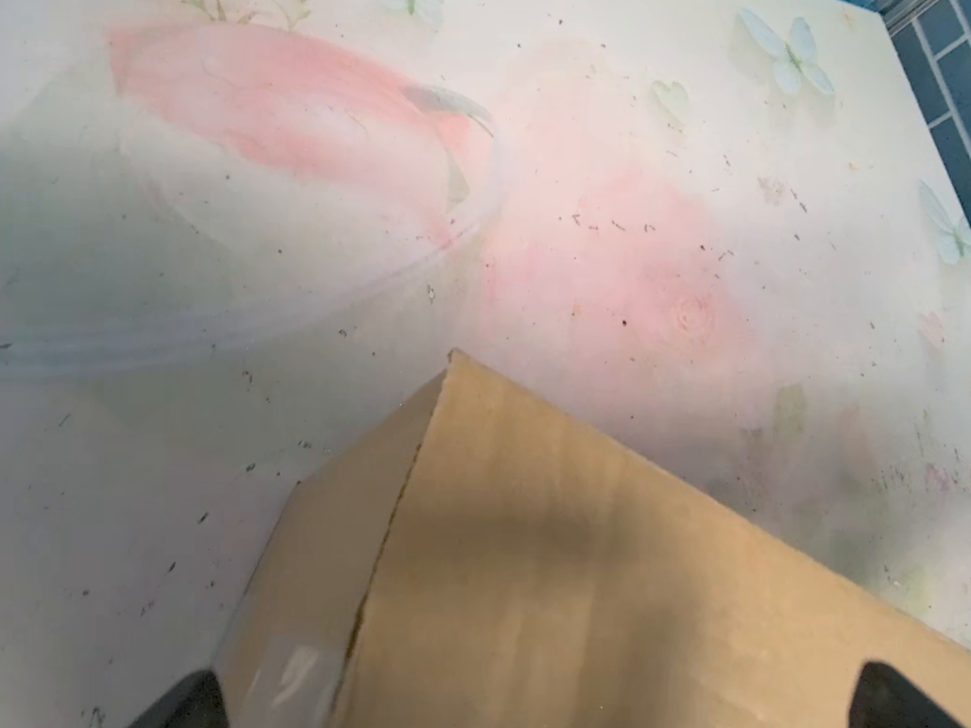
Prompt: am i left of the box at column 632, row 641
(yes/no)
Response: Yes.

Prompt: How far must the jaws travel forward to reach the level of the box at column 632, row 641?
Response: The box at column 632, row 641: 1.4 cm.

